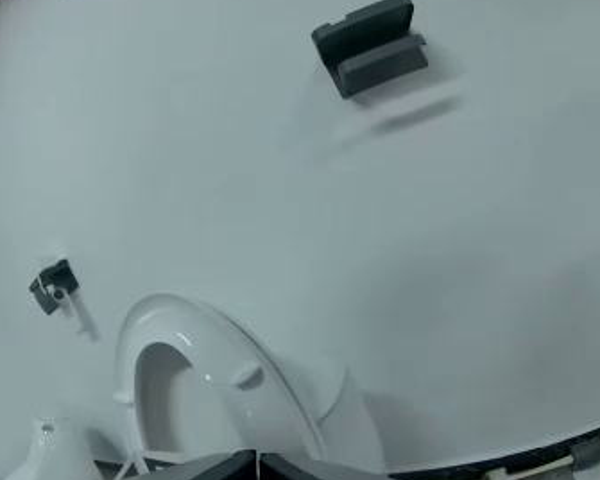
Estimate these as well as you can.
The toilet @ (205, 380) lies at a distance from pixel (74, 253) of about 77.6cm.
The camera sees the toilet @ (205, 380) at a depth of 30.1cm.
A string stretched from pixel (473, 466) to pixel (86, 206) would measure 135.5cm.
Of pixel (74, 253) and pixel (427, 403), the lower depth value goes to pixel (427, 403).
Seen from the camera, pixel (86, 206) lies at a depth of 68.5cm.
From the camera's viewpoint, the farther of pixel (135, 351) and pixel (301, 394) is pixel (135, 351).
